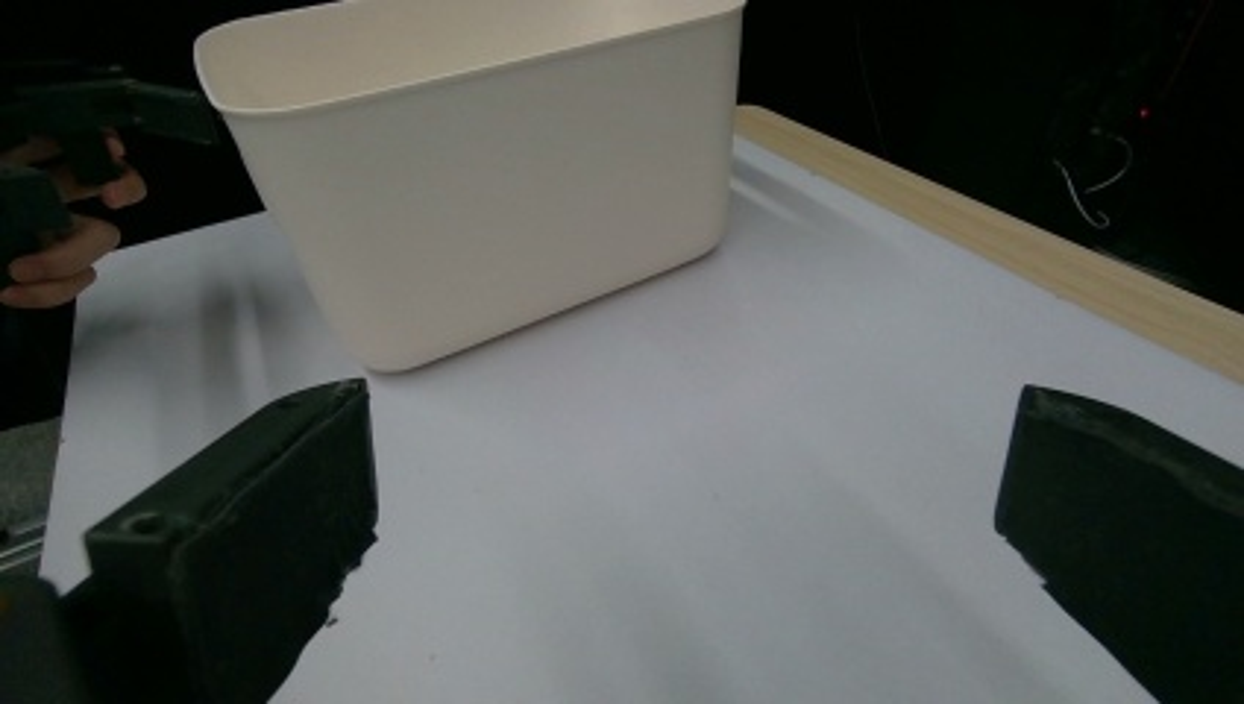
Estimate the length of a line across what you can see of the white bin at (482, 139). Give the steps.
Physical size ≈ 24.0 cm
Opposite edges: (256, 186), (726, 186)
Apparent size = 726 − 256 = 470 px
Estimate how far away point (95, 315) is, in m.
0.412
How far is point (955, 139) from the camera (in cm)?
135.3
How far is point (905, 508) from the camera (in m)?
0.258
